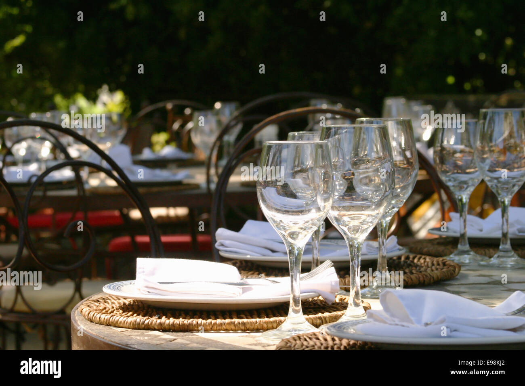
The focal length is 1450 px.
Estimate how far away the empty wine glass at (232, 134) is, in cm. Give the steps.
Opposite edges: (219, 102), (225, 163)
Actual size ≈ 19.3 cm
Size in pixels = √((225 - 219)² + (163 - 102)²) = 61 px
Distance from the camera = focal length × actual size / size in pixels = 1450 × 19.3 / 61 = 458.8 cm
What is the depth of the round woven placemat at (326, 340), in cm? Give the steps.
Opposite edges: (275, 347), (376, 347)
Actual size ≈ 10.0 cm
Size in pixels = 376 - 275 = 101 px
Distance from the camera = focal length × actual size / size in pixels = 1450 × 10.0 / 101 = 143.6 cm
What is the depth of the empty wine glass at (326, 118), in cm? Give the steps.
Opposite edges: (308, 121), (351, 121)
Actual size ≈ 12.5 cm
Size in pixels = 351 - 308 = 43 px
Distance from the camera = focal length × actual size / size in pixels = 1450 × 12.5 / 43 = 421.5 cm
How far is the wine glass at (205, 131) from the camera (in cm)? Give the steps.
Opposite edges: (208, 110), (200, 157)
Actual size ≈ 14.1 cm
Size in pixels = √((208 - 200)² + (157 - 110)²) = 48 px
Distance from the camera = focal length × actual size / size in pixels = 1450 × 14.1 / 48 = 425.9 cm
